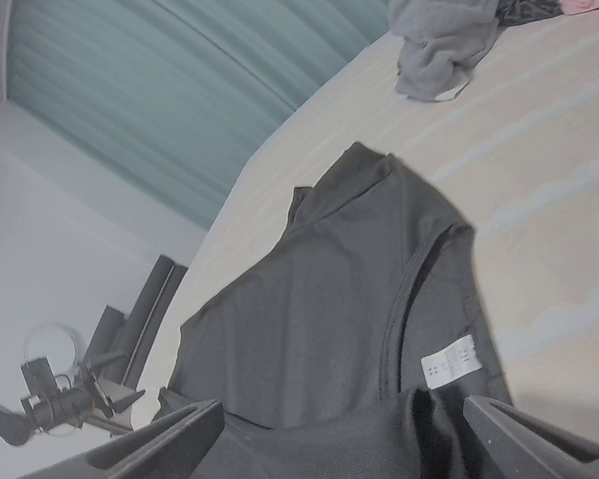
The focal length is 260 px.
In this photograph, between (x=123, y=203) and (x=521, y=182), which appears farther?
(x=123, y=203)

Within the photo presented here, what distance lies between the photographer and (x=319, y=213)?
326mm

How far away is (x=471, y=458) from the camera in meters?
0.076

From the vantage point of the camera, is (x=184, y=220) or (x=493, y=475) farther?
(x=184, y=220)

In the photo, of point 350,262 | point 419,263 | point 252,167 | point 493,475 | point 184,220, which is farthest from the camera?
point 184,220

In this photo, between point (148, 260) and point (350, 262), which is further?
point (148, 260)

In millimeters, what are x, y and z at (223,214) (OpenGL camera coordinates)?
(-321, 109, -1119)

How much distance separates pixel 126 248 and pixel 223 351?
238.3cm

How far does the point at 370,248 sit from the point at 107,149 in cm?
270.5

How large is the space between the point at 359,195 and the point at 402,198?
0.241 ft

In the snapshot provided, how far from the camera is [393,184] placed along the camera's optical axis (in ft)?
0.810

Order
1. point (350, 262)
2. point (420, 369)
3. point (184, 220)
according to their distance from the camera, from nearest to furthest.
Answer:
point (420, 369), point (350, 262), point (184, 220)

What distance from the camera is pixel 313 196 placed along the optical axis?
347 millimetres

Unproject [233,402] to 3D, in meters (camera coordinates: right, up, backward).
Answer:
(-0.078, -0.178, -0.260)

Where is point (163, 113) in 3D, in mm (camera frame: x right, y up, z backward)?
(-1009, 931, -1792)

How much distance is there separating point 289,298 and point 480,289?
0.648 ft

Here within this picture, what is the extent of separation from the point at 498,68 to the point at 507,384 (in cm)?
32.4

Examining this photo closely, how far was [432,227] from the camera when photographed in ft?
0.573

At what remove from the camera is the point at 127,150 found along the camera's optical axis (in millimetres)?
2096

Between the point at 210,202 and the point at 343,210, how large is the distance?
7.675ft

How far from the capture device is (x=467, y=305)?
0.129 meters

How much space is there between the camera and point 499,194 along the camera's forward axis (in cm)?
15.1

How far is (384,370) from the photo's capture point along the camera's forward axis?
5.71 inches
